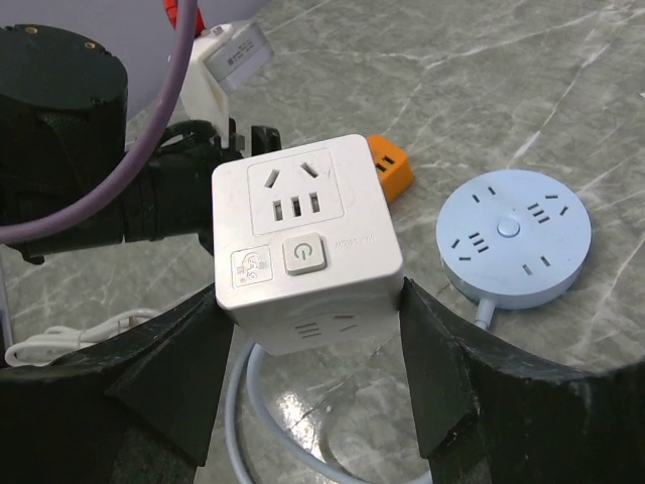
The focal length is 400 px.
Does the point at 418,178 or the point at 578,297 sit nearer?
the point at 578,297

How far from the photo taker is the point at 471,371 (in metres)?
0.072

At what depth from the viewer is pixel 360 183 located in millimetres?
135

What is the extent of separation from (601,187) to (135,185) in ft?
1.068

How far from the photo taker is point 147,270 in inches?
16.76

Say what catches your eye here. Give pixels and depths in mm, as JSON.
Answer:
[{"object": "round pale-blue socket hub", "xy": [514, 237], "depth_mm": 273}, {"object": "white cube socket adapter", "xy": [303, 227], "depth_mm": 129}, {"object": "orange strip", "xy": [389, 165], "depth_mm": 337}]

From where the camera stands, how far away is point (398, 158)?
1.104ft

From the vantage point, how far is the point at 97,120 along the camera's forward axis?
0.555 ft

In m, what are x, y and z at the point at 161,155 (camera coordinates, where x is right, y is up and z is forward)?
(-0.106, 0.053, 0.248)

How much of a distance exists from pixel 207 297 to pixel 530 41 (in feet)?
1.348

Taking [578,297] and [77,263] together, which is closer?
[578,297]

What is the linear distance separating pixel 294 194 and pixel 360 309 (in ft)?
0.148

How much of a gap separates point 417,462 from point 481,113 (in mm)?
296

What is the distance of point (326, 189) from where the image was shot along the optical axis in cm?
13.5

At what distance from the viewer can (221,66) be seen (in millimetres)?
228

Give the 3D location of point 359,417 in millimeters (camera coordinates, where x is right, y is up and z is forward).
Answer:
(21, -128, 283)

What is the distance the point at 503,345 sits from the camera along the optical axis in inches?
3.43

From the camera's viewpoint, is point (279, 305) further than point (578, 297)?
No
